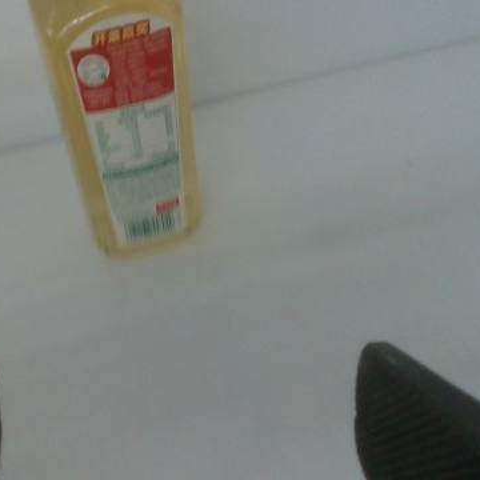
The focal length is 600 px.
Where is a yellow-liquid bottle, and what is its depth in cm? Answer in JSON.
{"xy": [114, 48], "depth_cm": 23.5}
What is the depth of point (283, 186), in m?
0.364
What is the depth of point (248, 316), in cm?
29.8
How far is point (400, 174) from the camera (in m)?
0.357
